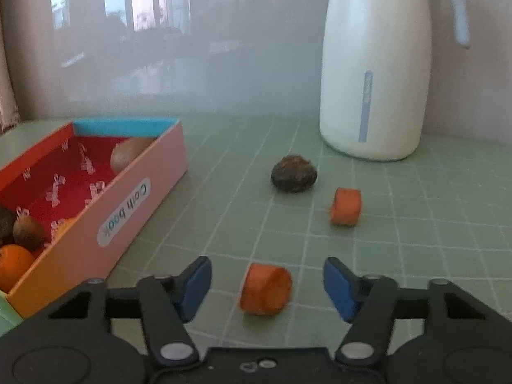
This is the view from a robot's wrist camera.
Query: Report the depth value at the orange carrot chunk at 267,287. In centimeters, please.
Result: It's about 16.7cm away.
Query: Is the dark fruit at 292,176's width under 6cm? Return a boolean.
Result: true
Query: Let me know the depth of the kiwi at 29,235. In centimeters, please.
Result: 20.5cm, roughly.
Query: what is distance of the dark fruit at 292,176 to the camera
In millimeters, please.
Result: The camera is 279mm from the dark fruit at 292,176.
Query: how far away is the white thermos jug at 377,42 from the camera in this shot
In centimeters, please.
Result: 27.0cm or so.
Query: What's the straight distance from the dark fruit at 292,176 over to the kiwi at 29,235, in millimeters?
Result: About 246mm apart.
